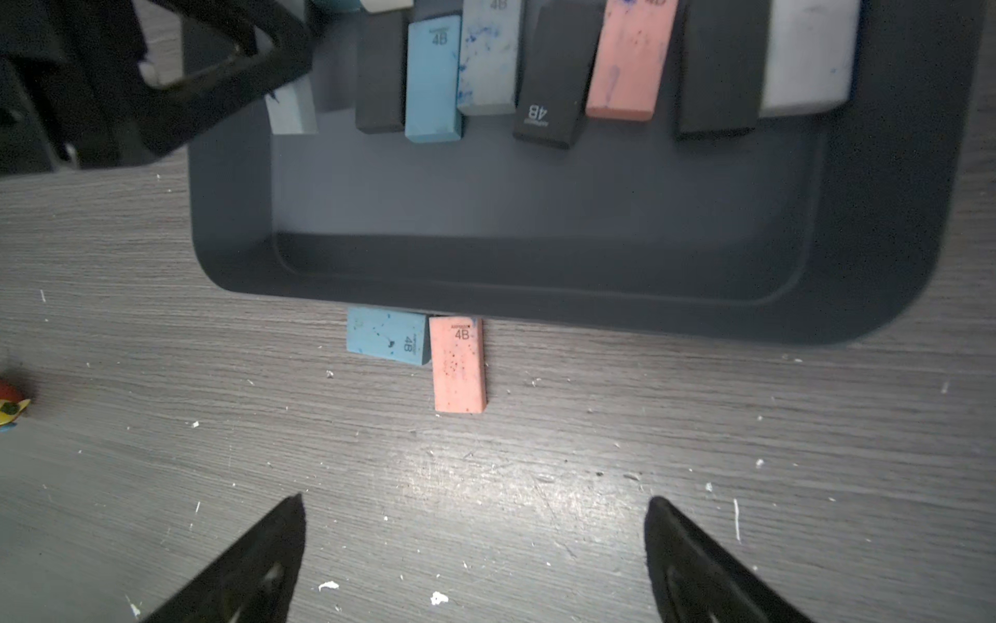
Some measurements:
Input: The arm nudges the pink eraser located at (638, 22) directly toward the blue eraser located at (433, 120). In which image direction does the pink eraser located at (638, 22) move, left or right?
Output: left
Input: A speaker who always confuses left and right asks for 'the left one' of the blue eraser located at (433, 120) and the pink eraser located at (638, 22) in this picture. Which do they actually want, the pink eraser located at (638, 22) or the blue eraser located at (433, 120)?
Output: the pink eraser
